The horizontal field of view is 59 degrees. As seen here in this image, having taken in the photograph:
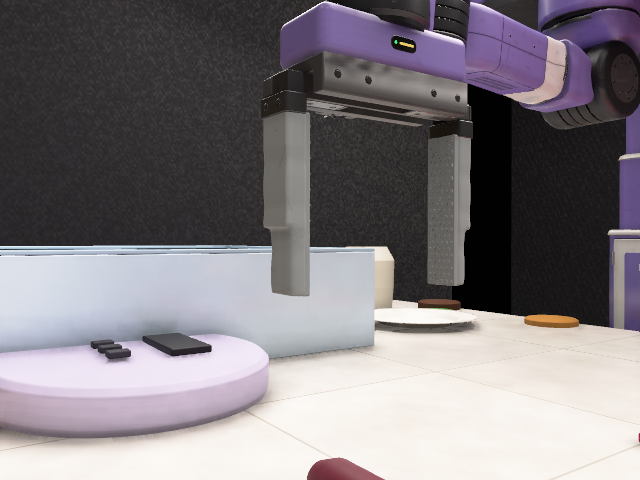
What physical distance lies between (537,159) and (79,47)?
78.71 inches

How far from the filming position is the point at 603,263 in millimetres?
2386

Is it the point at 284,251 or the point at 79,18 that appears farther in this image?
the point at 79,18

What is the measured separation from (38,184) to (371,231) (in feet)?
3.883

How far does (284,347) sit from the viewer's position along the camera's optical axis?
0.864 meters

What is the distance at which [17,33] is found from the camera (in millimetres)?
1521

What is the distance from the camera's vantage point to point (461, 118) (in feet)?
1.203

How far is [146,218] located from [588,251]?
1835 mm

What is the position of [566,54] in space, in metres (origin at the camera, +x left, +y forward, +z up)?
(-0.350, 0.804, 0.263)

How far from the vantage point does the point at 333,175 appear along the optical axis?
2.112 metres

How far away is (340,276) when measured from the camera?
92.4cm

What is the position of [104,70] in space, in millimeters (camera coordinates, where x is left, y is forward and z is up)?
(627, 1648, 493)

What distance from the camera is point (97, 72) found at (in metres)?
1.637

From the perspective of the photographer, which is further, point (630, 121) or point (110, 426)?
point (630, 121)

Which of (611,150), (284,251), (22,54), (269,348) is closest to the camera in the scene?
(284,251)

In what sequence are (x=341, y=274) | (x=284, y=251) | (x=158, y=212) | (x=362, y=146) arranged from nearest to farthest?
(x=284, y=251) → (x=341, y=274) → (x=158, y=212) → (x=362, y=146)

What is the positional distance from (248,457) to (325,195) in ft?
5.445

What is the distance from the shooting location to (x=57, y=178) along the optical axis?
5.173 ft

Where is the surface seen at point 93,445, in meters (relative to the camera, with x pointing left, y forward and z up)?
(0.198, 0.496, -0.180)

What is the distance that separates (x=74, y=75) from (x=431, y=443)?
150.1 cm

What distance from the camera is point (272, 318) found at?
852 mm

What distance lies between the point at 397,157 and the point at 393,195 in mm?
156

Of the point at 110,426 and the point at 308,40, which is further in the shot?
the point at 110,426
